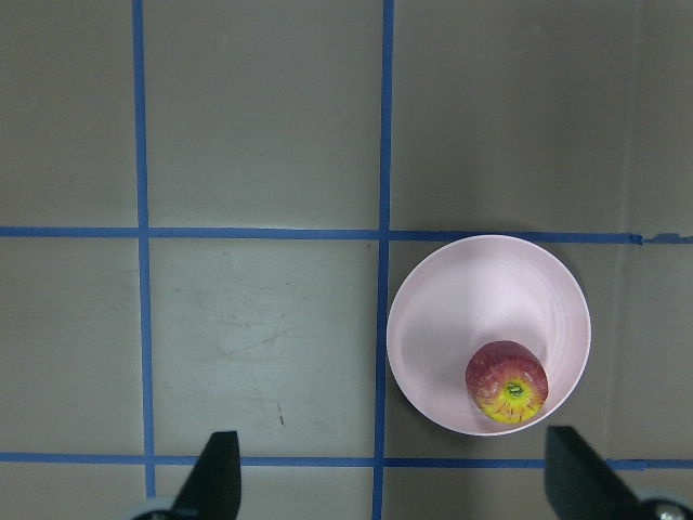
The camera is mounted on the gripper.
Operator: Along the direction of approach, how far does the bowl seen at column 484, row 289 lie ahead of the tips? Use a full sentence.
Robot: The forward distance from the fingertips along the gripper's axis to the bowl seen at column 484, row 289 is 13.6 in.
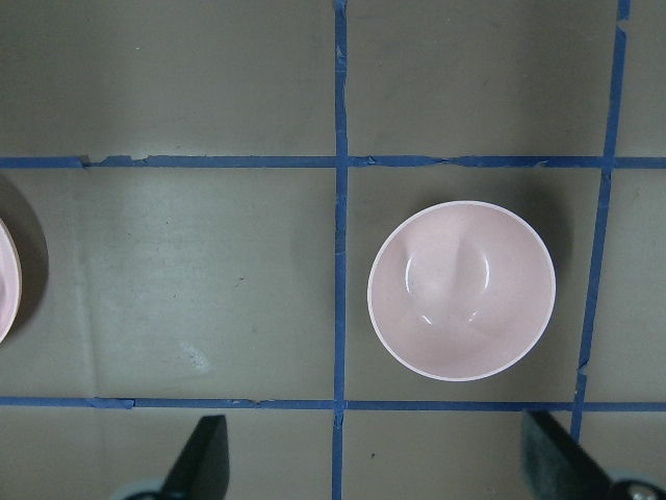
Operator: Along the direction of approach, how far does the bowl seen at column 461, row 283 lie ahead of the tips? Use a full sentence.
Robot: The forward distance from the fingertips along the gripper's axis to the bowl seen at column 461, row 283 is 11.4 in.
